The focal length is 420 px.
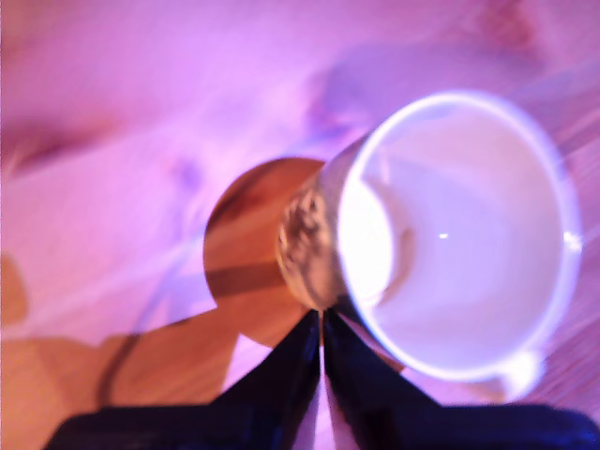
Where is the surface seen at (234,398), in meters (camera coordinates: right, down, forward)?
(-0.014, 0.031, 0.081)

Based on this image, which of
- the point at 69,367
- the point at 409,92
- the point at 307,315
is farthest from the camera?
the point at 409,92

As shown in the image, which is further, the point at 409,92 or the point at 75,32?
the point at 409,92

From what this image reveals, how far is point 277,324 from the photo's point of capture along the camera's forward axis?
18.5 centimetres

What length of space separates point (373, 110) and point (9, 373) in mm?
185

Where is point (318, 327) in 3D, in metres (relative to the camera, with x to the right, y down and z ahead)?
(0.002, 0.026, 0.116)

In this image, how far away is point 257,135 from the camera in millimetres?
186

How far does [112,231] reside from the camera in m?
0.16

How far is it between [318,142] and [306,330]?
10.7 centimetres

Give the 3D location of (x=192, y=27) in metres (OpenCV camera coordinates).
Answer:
(-0.049, -0.086, 0.177)

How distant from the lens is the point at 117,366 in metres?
0.16

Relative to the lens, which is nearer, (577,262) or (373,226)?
(373,226)

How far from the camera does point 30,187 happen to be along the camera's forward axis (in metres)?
0.15

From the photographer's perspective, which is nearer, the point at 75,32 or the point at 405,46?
the point at 75,32

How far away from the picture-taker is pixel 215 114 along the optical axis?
0.18 metres

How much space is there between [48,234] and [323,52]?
0.14 m

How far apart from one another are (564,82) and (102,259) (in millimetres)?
268

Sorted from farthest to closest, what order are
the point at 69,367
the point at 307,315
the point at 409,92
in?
the point at 409,92 > the point at 69,367 > the point at 307,315

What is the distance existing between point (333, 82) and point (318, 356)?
0.447 feet

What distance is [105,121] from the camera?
0.539ft

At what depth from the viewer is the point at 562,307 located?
244 mm

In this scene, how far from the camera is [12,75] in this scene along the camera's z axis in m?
0.15
